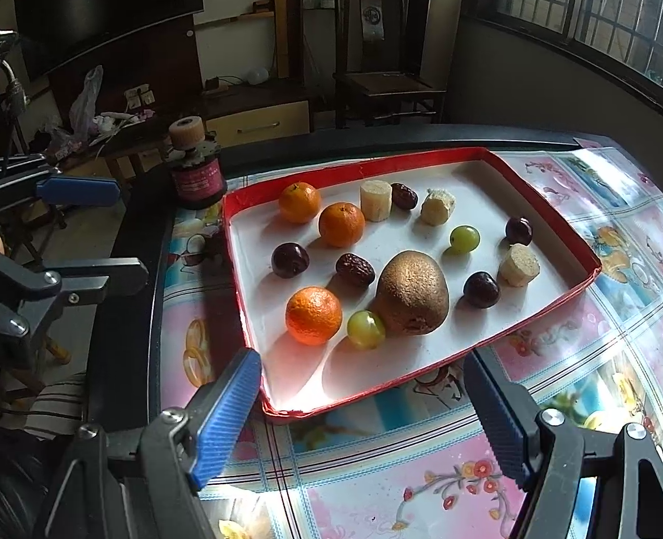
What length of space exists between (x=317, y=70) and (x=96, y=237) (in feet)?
5.125

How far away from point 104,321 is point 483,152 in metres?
0.422

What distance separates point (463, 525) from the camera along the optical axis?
0.423 ft

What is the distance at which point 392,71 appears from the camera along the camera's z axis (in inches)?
59.07

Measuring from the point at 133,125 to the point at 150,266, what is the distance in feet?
5.821

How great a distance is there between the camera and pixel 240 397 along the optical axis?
0.311ft

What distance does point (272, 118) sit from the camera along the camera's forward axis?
5.213 ft

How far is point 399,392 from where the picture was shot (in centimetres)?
18.9

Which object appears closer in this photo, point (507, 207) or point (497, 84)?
point (507, 207)

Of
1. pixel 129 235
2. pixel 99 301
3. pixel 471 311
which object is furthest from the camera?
pixel 129 235

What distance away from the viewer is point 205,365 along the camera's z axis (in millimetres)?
200

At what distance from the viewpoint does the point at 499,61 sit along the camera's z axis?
4.320ft

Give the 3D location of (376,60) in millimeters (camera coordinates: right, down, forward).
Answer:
(213, -1112, 1429)

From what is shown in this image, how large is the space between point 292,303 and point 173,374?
102 mm

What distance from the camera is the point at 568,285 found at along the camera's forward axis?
23.1cm

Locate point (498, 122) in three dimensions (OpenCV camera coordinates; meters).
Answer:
(0.918, -0.832, 1.478)

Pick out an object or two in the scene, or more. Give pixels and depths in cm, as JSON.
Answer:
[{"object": "brown kiwi", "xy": [413, 292], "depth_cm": 18.6}, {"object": "red-rimmed tray", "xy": [525, 191], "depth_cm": 28.5}, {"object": "patterned tablecloth", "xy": [417, 489], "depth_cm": 14.8}]

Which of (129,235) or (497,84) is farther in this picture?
(497,84)
